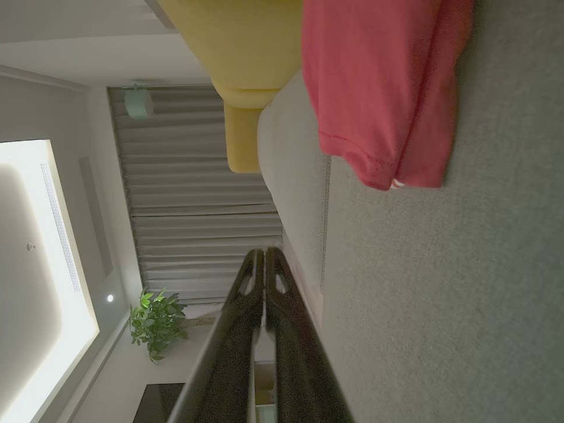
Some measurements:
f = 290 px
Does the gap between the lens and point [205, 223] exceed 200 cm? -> yes
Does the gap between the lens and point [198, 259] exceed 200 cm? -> yes
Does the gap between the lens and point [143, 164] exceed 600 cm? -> no
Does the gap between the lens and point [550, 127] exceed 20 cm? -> no
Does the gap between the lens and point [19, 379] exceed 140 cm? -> yes
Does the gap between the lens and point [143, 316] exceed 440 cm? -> no
